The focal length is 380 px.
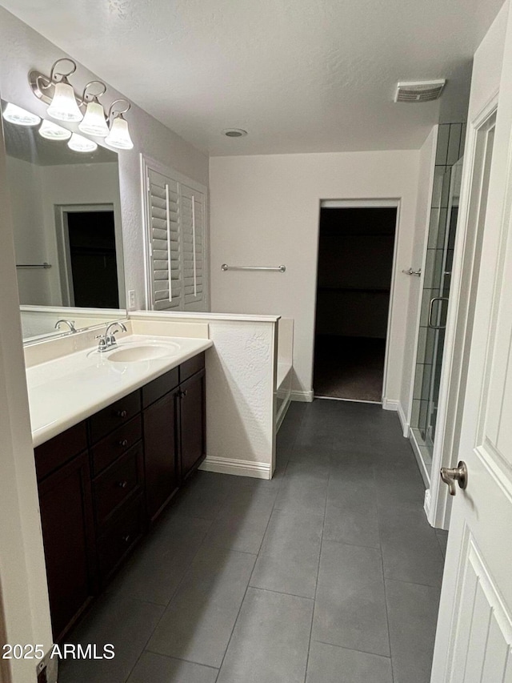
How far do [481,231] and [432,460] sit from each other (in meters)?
1.35

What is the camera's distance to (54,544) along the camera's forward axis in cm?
121

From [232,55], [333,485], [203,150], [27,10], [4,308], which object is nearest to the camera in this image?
[4,308]

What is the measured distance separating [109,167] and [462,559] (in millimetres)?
2406

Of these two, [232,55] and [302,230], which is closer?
[232,55]

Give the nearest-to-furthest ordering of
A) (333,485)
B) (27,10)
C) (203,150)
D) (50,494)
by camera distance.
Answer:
(50,494) → (27,10) → (333,485) → (203,150)

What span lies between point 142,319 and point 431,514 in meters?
2.03

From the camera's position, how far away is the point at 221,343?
2377 mm

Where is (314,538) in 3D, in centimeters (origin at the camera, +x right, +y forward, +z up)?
(30, 194, -99)

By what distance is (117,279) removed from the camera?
237cm

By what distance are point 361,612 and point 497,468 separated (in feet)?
3.78

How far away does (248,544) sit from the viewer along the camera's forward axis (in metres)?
1.89

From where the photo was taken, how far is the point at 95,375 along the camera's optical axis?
65.1 inches

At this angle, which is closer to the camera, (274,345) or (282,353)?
(274,345)

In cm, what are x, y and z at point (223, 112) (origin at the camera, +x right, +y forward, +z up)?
(-21, 254, 151)

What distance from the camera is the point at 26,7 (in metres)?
1.51

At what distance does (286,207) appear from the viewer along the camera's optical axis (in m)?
3.57

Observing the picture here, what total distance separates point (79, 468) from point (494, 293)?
51.9 inches

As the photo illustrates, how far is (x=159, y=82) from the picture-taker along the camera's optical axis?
6.93 feet

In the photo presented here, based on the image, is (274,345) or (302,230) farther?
(302,230)

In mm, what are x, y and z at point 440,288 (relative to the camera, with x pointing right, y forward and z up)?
(1281, 2670, 367)

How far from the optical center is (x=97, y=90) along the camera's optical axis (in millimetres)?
2064

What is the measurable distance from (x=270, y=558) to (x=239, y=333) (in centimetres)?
120
